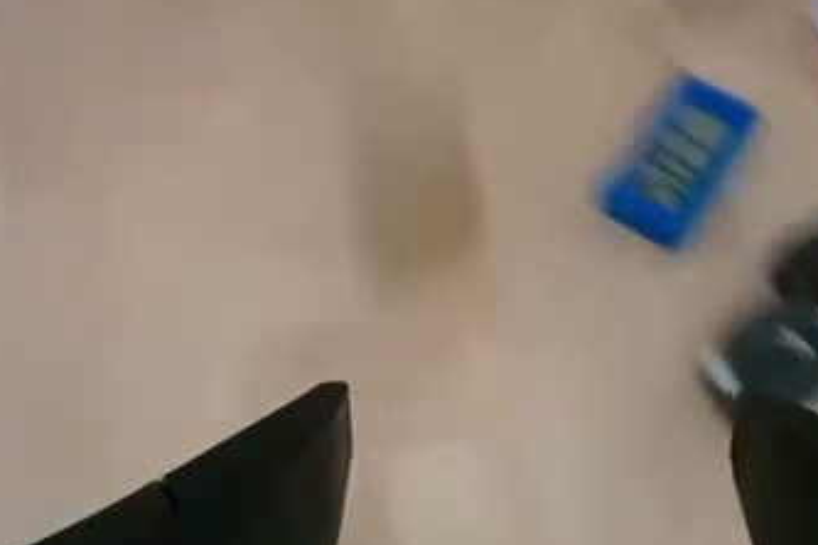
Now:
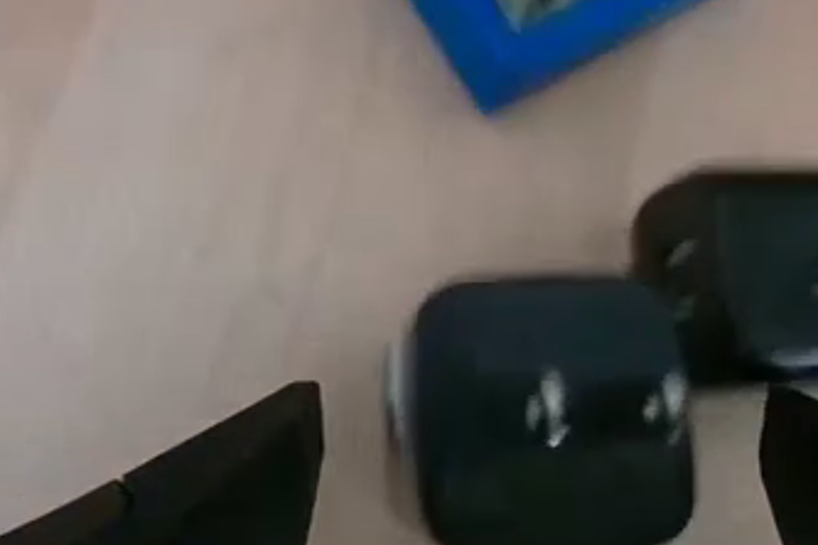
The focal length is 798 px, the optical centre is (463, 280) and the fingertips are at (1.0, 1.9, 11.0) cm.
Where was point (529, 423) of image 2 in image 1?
[798, 354]
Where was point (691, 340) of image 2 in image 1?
out of view
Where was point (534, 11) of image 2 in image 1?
[677, 200]
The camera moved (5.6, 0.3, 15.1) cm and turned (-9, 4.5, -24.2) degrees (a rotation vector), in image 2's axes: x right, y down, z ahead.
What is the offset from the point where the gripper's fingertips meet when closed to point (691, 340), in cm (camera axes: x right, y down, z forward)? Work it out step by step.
Match in image 1: out of view, so can't triangulate
Depth ≈ 11.1 cm
Right of the camera = (x - centre x) · depth / focal length = (691 - 463) · 11.1 / 798 = 3.2 cm
Down from the camera = (y - centre y) · depth / focal length = (340 - 280) · 11.1 / 798 = 0.8 cm
Offset = (right, down, depth) - fingertips = (3.2, 0.8, 11.1) - (1.0, 1.9, 11.0) = (2.2, -1.1, 0.1) cm
Between the fingers? maybe
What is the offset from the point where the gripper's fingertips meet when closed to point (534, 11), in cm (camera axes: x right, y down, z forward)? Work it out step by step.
Match in image 1: (677, 200)
Lens distortion: small
Without the rotation = (677, 200) rotated by (9, -4.5, 24.2) degrees = (656, 160)
Parallax in y = 160 - 11 = 149 px
Pixels from centre = 160 - 280 = -120 px
Depth = (focal length · move down - pixels from centre · move ahead) / parallax = (798 · 0.3 - (-120) · 15.1) / 149 = (239.4 - (-1812)) / 149 = 2051.4 / 149 = 13.8 cm
Right of the camera = (x - centre x) · depth / focal length = (534 - 463) · 13.8 / 798 = 1.2 cm
Down from the camera = (y - centre y) · depth / focal length = (11 - 280) · 13.8 / 798 = -4.7 cm
Offset = (right, down, depth) - fingertips = (1.2, -4.7, 13.8) - (1.0, 1.9, 11.0) = (0.2, -6.6, 2.8) cm
Between the fingers? no
